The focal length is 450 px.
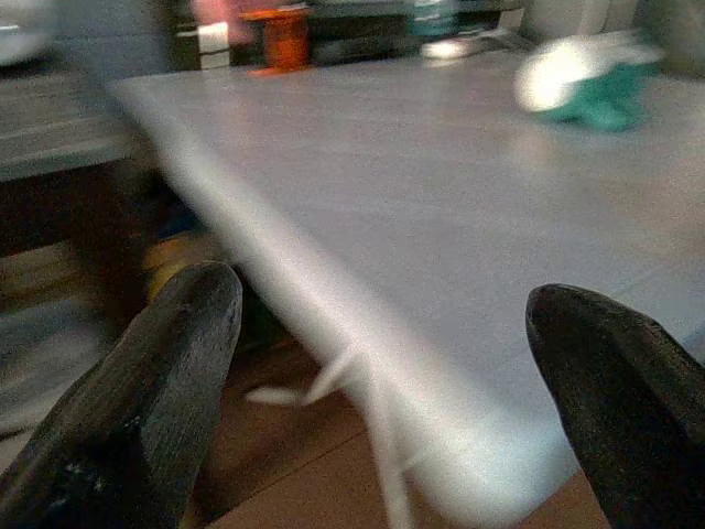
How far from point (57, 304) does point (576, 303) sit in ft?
3.540

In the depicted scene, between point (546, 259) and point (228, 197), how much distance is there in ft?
0.714

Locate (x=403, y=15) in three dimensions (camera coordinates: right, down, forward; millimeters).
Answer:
(97, -484, 863)

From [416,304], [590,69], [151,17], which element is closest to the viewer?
[416,304]

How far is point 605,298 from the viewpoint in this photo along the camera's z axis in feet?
0.284

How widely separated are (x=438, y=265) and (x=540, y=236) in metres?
0.071

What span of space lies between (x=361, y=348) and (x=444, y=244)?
3.73 inches

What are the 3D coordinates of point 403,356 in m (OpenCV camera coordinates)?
(0.021, 0.039, 0.190)

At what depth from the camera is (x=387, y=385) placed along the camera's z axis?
0.588 ft

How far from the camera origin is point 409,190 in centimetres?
32.2

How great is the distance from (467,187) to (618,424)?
0.268 m

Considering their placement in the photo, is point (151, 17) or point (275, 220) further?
point (151, 17)

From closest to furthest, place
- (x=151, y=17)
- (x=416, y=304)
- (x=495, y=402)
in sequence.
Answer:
(x=495, y=402), (x=416, y=304), (x=151, y=17)

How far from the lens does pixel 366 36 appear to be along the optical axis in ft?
2.588

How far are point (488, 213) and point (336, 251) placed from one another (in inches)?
4.16

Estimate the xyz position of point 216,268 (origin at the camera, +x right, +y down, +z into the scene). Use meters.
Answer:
(-0.029, 0.001, 0.095)

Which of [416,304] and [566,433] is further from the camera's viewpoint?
[416,304]

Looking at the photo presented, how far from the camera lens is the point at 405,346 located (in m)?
0.194

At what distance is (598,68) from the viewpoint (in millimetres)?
392

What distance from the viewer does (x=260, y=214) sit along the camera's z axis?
0.301 meters

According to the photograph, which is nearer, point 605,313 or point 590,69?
point 605,313

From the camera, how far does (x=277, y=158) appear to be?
38.4 cm

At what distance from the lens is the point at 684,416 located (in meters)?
0.060
